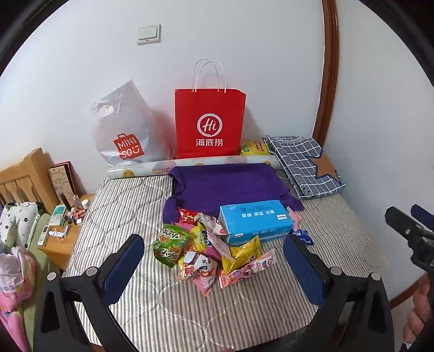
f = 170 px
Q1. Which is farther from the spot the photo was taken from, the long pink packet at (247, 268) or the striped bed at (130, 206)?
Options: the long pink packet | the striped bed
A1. the striped bed

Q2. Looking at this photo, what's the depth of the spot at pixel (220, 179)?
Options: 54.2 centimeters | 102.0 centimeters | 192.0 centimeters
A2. 54.2 centimeters

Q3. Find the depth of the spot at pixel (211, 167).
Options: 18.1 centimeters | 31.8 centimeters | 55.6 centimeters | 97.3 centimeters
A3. 55.6 centimeters

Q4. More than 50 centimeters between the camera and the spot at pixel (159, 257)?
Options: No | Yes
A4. No

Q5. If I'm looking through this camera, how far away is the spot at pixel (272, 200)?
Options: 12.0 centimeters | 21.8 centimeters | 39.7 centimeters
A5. 39.7 centimeters

